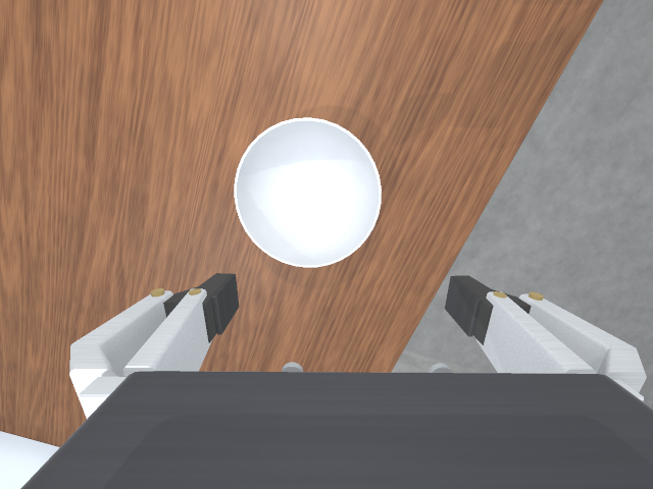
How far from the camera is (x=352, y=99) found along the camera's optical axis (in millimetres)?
311

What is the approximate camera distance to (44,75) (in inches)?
12.21

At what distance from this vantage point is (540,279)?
113.6 cm

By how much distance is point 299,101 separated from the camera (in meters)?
0.312

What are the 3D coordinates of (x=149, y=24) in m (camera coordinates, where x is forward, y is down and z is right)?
(0.293, -0.268, -0.216)

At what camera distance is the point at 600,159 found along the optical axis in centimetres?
98.4

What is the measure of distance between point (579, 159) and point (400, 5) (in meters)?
1.183

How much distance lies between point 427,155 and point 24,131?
55.2 centimetres

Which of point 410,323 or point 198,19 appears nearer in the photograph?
point 198,19

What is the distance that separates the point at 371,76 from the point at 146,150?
319 mm

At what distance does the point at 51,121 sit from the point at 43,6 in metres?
0.130

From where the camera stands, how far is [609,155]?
97.9 cm

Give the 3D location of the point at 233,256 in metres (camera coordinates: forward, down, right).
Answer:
(0.374, 0.018, -0.145)

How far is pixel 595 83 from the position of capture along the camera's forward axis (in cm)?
91.0

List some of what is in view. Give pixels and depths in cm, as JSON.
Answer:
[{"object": "bowl", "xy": [307, 193], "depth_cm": 34.1}]

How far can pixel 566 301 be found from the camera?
116.4cm

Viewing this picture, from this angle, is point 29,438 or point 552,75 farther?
point 29,438
